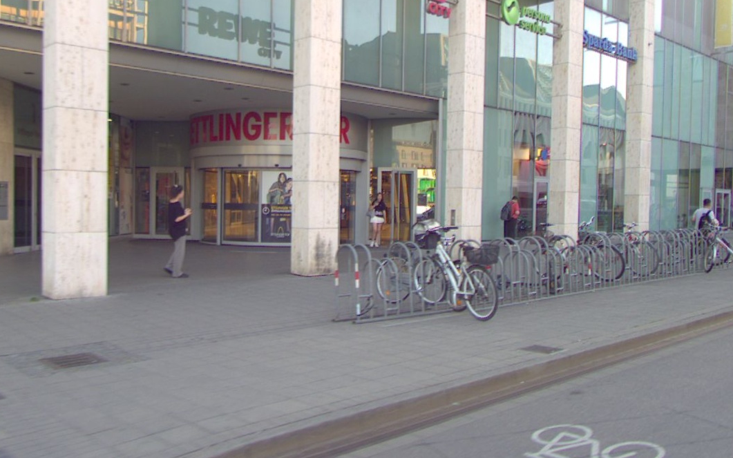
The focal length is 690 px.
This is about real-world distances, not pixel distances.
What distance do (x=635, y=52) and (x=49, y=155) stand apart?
20185mm

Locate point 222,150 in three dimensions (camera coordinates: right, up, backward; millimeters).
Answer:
(-4495, 2356, -20911)

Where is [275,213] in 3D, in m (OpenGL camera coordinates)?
(-2.84, 0.48, -21.06)

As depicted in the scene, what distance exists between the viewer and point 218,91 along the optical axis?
18.1 metres

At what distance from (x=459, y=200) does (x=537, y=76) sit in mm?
10377

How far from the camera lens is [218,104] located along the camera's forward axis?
20.7 metres

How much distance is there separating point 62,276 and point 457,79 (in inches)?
428

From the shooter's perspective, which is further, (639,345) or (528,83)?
(528,83)

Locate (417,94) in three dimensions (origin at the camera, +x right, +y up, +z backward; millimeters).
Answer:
(1514, 3964, -21300)

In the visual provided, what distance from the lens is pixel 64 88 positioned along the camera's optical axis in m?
9.74

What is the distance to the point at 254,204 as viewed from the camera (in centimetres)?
2109

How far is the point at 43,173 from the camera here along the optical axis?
9901mm

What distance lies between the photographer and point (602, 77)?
29377 millimetres

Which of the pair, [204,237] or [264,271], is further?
[204,237]

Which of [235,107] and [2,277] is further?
[235,107]

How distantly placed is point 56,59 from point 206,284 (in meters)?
4.26

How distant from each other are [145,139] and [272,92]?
306 inches

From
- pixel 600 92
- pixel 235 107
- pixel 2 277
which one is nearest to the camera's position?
pixel 2 277

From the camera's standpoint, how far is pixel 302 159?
1355 centimetres

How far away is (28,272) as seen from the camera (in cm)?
1229

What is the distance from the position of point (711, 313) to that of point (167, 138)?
1887cm

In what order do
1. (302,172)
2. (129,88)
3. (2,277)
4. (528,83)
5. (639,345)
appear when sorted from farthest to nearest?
(528,83) > (129,88) > (302,172) > (2,277) > (639,345)

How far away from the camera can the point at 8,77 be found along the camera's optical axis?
51.3 ft
